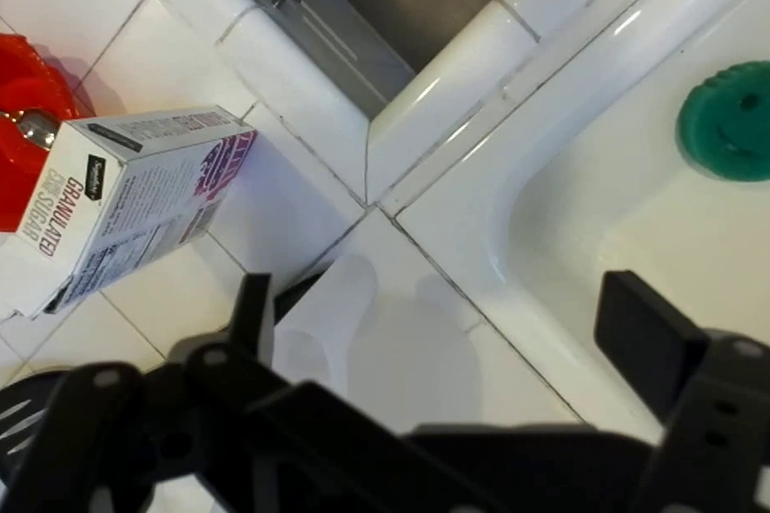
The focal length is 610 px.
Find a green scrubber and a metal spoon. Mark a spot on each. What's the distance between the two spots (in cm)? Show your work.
Green scrubber: pixel (753, 110), depth: about 50.2 cm
Metal spoon: pixel (36, 122), depth: about 46.8 cm
Difference across the image: about 57.7 cm
Depth difference = 50.2 - 46.8 = 3.4 cm
Distance = sqrt(difference across the image^2 + depth difference^2) = sqrt(57.7^2 + 3.4^2) = 57.8 cm
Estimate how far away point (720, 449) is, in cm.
8.3
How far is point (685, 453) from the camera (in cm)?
8.1
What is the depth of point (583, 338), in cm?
44.9
